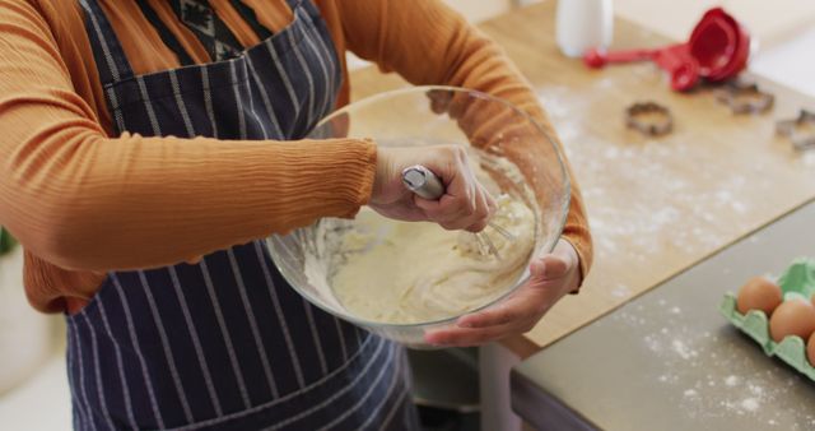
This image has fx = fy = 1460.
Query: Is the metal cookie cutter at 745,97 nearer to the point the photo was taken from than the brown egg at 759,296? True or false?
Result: False
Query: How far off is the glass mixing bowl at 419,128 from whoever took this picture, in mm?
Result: Its depth is about 1595 millimetres.
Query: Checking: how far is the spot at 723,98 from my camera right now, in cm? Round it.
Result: 187 centimetres, roughly.
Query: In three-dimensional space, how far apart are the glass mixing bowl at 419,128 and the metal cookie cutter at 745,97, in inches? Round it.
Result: My estimate is 20 inches.
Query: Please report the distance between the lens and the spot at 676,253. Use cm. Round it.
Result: About 161 centimetres.
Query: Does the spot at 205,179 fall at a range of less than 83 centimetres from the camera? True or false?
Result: False
